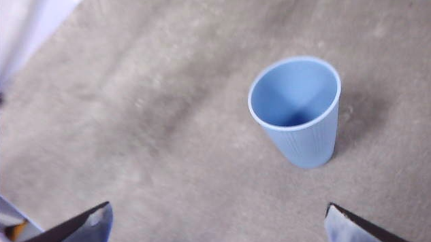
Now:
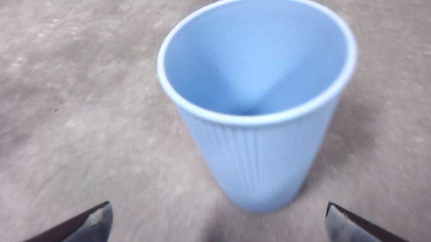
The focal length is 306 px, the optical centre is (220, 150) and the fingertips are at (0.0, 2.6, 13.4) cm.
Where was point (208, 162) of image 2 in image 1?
[274, 143]
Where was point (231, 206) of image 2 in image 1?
[291, 164]
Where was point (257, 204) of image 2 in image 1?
[304, 164]
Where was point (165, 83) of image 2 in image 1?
[251, 111]
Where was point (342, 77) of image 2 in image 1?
[335, 100]
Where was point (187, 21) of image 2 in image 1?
[260, 78]
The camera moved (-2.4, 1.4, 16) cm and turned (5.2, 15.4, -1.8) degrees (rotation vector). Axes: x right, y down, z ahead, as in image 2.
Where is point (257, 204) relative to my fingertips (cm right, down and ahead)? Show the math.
Same point in image 1: (304, 164)
Lens distortion: small
Without the rotation = (304, 164) rotated by (-5.2, -15.4, 1.8) degrees = (219, 192)
Shift in x = 219 - 257 = -38 px
Pixels from centre = 219 - 220 = -1 px
Depth = (focal length * move right - pixels from centre * move ahead) / shift = (306 * (-2.4) - (-1) * 16) / (-38) = (-734.4 - (-16)) / (-38) = -718.4 / (-38) = 18.9 cm
Right of the camera = (x - centre x) * depth / focal length = (257 - 220) * 18.9 / 306 = 2.3 cm
Down from the camera = (y - centre y) * depth / focal length = (204 - 150) * 18.9 / 306 = 3.3 cm
Offset = (right, down, depth) - fingertips = (2.3, 3.3, 18.9) - (0.0, 2.6, 13.4) = (2.3, 0.7, 5.5) cm
Between the fingers? no
